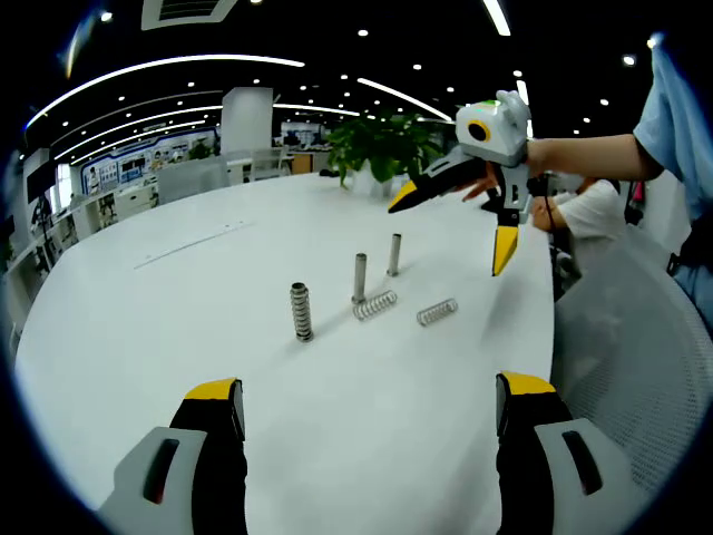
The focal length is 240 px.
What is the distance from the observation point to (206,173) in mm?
1049

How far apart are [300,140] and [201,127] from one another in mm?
2688

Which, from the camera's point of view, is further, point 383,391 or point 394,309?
point 394,309

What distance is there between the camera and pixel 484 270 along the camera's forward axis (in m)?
0.364

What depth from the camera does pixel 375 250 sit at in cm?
39.7

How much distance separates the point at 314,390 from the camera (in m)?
0.166

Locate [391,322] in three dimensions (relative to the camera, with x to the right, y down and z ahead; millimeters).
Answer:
(26, 53, 244)

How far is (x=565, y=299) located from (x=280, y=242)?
488 mm

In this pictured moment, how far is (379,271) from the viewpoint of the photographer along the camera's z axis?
13.23 inches

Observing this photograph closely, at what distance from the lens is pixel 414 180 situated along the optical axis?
28.5cm

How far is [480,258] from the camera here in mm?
405

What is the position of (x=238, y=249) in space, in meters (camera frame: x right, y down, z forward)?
(-0.219, -0.039, 0.365)

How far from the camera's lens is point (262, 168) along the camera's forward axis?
8.697 ft

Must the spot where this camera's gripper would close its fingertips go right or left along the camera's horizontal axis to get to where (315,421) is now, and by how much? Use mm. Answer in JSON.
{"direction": "left", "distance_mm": 40}

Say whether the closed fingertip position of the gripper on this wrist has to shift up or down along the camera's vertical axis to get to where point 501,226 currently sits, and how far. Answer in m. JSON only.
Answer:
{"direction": "up", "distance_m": 0.101}

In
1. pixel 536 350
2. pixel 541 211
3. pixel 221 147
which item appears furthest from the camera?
pixel 221 147

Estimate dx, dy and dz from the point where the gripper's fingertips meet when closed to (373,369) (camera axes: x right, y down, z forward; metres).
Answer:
(0.003, 0.025, 0.075)

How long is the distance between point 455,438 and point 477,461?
27 mm

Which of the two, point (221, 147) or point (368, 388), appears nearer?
point (368, 388)

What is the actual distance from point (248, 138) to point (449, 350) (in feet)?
18.027

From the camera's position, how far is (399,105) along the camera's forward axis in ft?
16.686

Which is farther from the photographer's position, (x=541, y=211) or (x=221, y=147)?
(x=221, y=147)

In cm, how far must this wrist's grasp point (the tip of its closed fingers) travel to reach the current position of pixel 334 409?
6.4

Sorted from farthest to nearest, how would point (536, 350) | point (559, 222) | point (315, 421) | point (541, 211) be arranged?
1. point (541, 211)
2. point (559, 222)
3. point (536, 350)
4. point (315, 421)

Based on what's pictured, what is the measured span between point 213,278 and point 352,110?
6611mm

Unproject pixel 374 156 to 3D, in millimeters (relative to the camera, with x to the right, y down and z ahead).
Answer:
(24, -337, 638)

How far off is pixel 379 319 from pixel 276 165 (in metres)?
3.267
